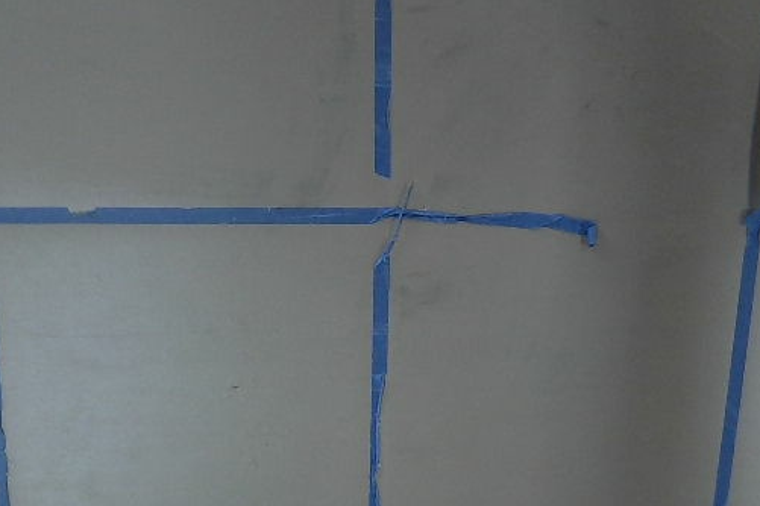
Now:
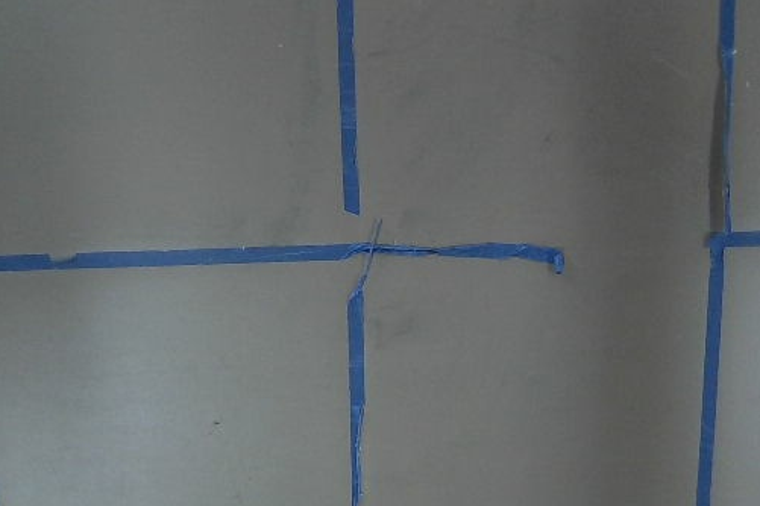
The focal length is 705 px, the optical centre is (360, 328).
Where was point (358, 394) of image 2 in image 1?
[381, 363]
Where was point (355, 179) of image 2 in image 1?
[387, 140]
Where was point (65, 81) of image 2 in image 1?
[90, 25]
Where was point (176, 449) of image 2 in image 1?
[193, 412]
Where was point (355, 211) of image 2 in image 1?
[386, 174]
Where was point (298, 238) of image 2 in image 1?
[325, 200]
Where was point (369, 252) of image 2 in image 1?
[398, 217]
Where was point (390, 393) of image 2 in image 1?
[413, 362]
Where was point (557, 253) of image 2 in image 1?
[591, 226]
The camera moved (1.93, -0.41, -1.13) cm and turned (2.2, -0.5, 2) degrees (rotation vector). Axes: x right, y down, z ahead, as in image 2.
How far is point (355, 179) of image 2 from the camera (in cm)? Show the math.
Match in image 1: (387, 140)
Lens distortion: small
Corrected for the turn = (387, 140) rotated by (-2.2, 0.5, -2) degrees = (387, 168)
Disparity in x = 387 − 355 = 32 px
Pixels from centre = 387 − 360 = 27 px
Depth = (focal length × move right − pixels from centre × move ahead) ÷ disparity = (705 × 1.93 − 27 × (-1.13)) ÷ 32 = (1360.65 − (-30.51)) ÷ 32 = 1391.16 ÷ 32 = 43.5 cm
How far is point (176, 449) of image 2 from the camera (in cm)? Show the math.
Match in image 1: (193, 412)
Lens distortion: small
Corrected for the turn = (193, 412) rotated by (-2.2, 0.5, -2) degrees = (202, 445)
Disparity in x = 202 − 176 = 26 px
Pixels from centre = 202 − 360 = -158 px
Depth = (focal length × move right − pixels from centre × move ahead) ÷ disparity = (705 × 1.93 − (-158) × (-1.13)) ÷ 26 = (1360.65 − 178.54) ÷ 26 = 1182.11 ÷ 26 = 45.5 cm
